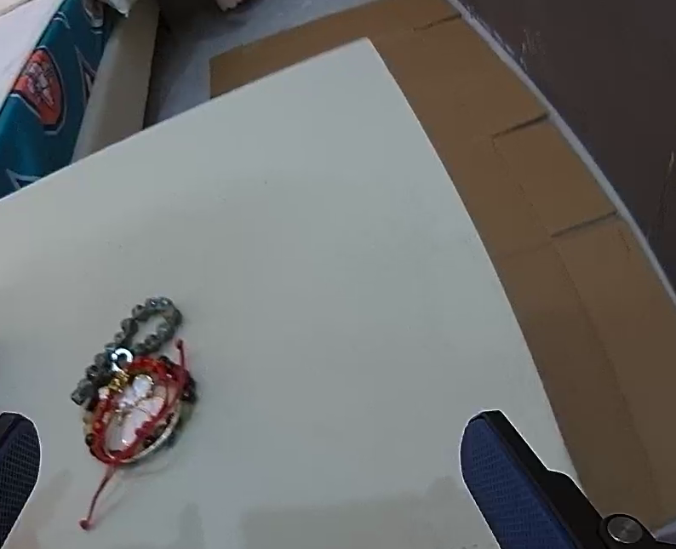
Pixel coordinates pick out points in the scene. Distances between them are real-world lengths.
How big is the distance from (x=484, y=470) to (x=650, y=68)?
650 millimetres

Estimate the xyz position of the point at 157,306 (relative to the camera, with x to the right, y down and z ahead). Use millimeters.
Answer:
(-102, 19, 285)

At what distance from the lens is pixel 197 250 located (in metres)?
0.309

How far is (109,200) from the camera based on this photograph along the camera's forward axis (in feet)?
1.202

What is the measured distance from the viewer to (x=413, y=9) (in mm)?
1254

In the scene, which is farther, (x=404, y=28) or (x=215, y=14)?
(x=215, y=14)

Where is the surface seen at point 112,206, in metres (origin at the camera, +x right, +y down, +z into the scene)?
(-0.165, -0.051, 0.360)

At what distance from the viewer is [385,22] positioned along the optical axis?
1253mm

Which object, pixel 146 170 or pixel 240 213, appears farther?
pixel 146 170

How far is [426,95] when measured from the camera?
103.4cm

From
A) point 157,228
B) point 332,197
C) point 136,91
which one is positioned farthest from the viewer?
point 136,91

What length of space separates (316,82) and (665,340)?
58.1 centimetres

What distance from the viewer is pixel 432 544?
0.178m

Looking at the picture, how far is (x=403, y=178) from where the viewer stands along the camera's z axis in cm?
29.2

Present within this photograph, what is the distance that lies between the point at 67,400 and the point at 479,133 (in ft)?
2.804

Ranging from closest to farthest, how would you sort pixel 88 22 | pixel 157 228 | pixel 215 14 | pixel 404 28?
pixel 157 228 < pixel 88 22 < pixel 404 28 < pixel 215 14

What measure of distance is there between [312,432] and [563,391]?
0.521 metres

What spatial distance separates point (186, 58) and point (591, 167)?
1.180 meters

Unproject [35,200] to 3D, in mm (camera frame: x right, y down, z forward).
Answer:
(-263, -66, 402)

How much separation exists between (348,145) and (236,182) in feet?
0.252

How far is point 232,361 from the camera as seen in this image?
0.837ft

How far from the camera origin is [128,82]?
1061mm
